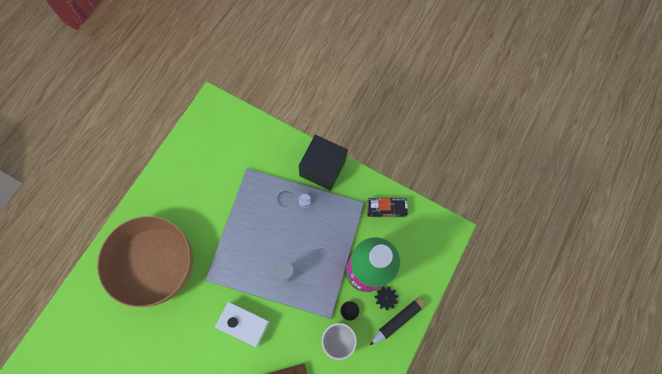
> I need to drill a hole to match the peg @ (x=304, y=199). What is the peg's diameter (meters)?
~0.021 meters
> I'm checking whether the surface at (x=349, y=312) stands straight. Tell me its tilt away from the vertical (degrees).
~90 degrees
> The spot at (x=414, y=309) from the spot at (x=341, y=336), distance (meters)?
~0.125 meters
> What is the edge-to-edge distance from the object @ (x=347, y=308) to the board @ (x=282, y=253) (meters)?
~0.010 meters
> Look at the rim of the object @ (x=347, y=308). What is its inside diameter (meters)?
~0.028 meters
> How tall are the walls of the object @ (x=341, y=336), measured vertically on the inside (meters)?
~0.037 meters
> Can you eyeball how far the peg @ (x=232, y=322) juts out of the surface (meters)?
~0.006 meters
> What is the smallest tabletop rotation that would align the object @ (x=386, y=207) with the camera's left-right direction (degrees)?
~0 degrees
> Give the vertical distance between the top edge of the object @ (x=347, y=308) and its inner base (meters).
~0.011 meters
